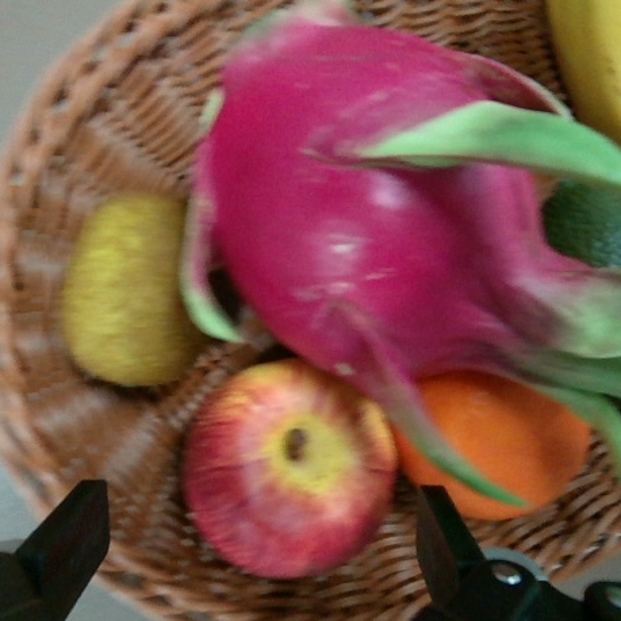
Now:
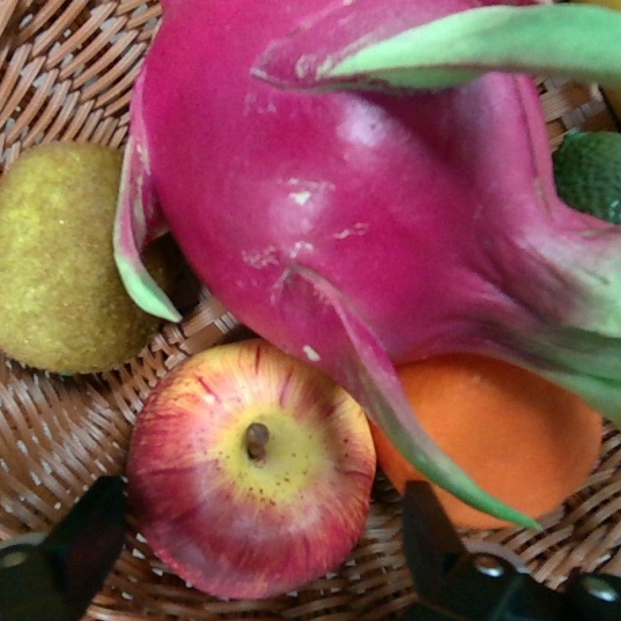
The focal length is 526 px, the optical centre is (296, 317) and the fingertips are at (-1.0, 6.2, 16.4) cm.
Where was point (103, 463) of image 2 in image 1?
[154, 464]
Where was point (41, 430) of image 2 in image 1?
[108, 433]
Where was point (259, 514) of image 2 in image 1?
[300, 504]
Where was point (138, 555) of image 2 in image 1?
[187, 543]
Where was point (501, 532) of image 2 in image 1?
[504, 525]
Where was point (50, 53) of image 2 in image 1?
[125, 117]
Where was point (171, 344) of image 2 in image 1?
[212, 361]
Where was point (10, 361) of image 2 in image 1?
[85, 375]
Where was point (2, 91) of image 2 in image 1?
[86, 150]
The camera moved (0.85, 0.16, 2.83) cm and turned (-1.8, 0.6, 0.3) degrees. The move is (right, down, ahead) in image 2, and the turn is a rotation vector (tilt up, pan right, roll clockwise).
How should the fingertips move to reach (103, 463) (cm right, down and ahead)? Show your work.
In image 1: (154, 464)
Lens distortion: small
Corrected for the turn = (154, 464) rotated by (1.8, -0.6, -0.3) degrees = (150, 447)
Disparity in x = 150 − 103 = 47 px
Pixels from centre = 150 − 296 = -146 px
Depth = (focal length × move right − pixels from centre × move ahead) / disparity = (526 × 0.85 − (-146) × 2.83) / 47 = (447.1 − (-413.18)) / 47 = 860.28 / 47 = 18.3 cm
Right of the camera = (x − centre x) × depth / focal length = (103 − 296) × 18.3 / 526 = -6.7 cm
Down from the camera = (y − centre y) × depth / focal length = (463 − 317) × 18.3 / 526 = 5.1 cm
Offset = (right, down, depth) − fingertips = (-6.7, 5.1, 18.3) − (-1.0, 6.2, 16.4) = (-5.7, -1.1, 1.9) cm
Between the fingers? no
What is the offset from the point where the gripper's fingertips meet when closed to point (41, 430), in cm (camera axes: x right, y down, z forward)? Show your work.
In image 1: (108, 433)
Lens distortion: small
Corrected for the turn = (108, 433) rotated by (1.8, -0.6, -0.3) degrees = (104, 417)
Disparity in x = 104 − 41 = 63 px
Pixels from centre = 104 − 296 = -192 px
Depth = (focal length × move right − pixels from centre × move ahead) / disparity = (526 × 0.85 − (-192) × 2.83) / 63 = (447.1 − (-543.36)) / 63 = 990.46 / 63 = 15.7 cm
Right of the camera = (x − centre x) × depth / focal length = (41 − 296) × 15.7 / 526 = -7.6 cm
Down from the camera = (y − centre y) × depth / focal length = (430 − 317) × 15.7 / 526 = 3.4 cm
Offset = (right, down, depth) − fingertips = (-7.6, 3.4, 15.7) − (-1.0, 6.2, 16.4) = (-6.6, -2.8, -0.7) cm
Between the fingers? no
